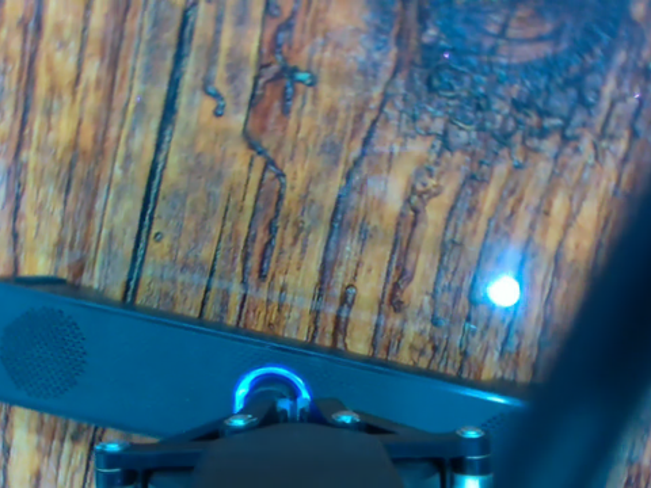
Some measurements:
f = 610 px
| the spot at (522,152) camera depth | 0.326 metres |
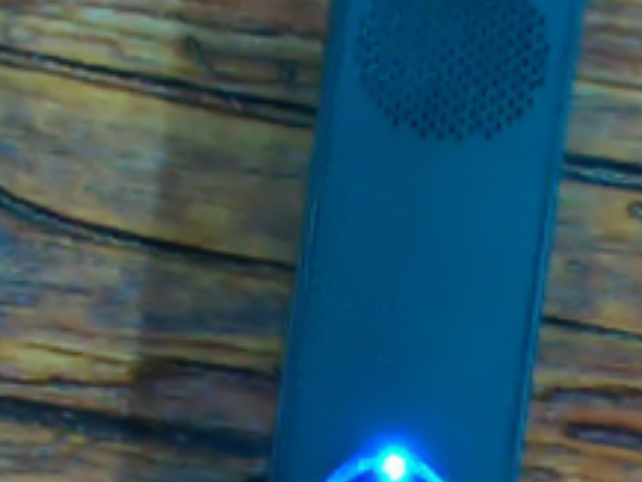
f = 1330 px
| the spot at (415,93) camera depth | 0.313 metres |
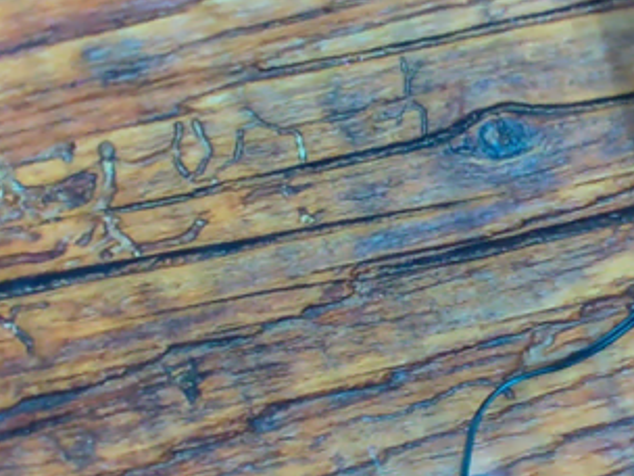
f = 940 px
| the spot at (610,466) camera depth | 0.415 metres |
